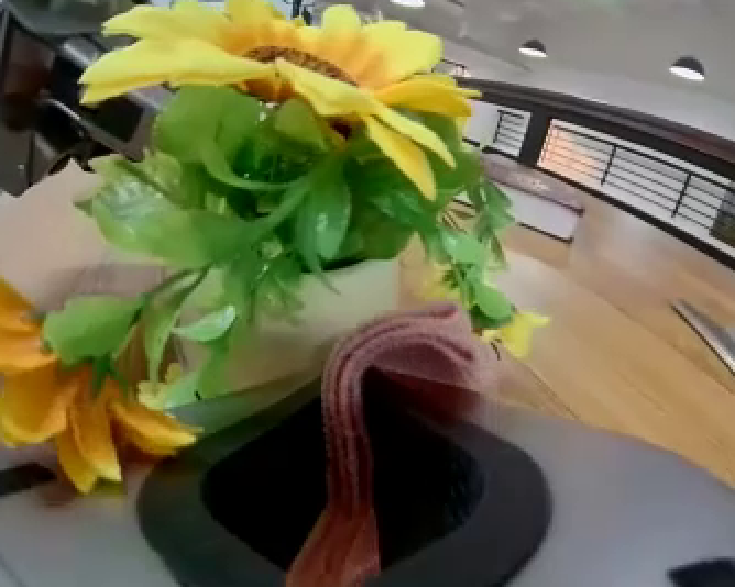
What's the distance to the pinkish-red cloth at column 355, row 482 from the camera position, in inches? Close to 4.1 inches.
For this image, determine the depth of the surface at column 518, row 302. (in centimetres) Its depth is about 26.2 centimetres.
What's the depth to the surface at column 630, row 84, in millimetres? The surface at column 630, row 84 sits about 3676 millimetres away.
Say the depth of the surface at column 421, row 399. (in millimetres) 91 millimetres or so.
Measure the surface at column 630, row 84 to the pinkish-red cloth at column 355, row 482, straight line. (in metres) Around 6.260 metres.
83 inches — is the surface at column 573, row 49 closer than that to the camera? no
